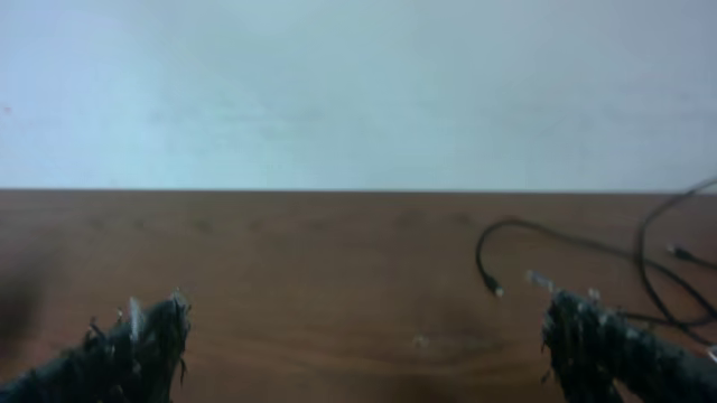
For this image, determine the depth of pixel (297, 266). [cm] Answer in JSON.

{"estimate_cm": 49.8}

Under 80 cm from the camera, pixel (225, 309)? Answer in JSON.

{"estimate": true}

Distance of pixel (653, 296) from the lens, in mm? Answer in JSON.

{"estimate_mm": 425}

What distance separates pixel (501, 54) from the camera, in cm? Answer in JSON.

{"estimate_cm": 51.6}

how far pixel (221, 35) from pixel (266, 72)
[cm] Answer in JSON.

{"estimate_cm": 8.1}

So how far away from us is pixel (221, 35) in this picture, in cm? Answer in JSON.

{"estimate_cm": 54.0}

